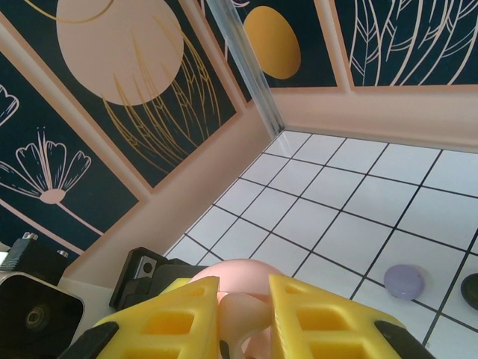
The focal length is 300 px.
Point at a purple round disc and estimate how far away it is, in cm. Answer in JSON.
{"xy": [404, 282], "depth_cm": 39.8}
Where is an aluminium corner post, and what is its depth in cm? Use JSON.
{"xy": [243, 63], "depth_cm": 77.9}
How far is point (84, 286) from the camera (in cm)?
14.1
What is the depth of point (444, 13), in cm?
43.5
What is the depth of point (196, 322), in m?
0.06
